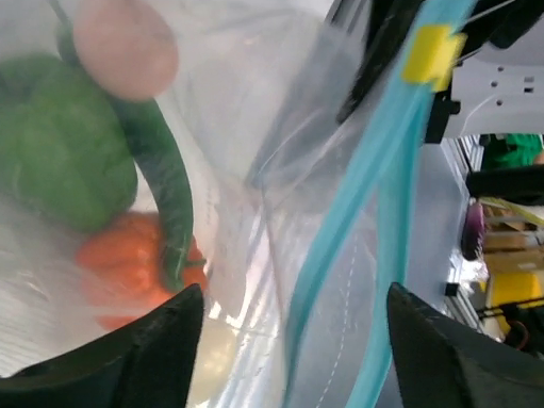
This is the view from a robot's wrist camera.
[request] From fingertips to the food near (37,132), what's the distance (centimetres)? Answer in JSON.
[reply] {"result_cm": 20.2}
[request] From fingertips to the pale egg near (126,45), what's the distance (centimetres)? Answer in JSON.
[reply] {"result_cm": 25.2}
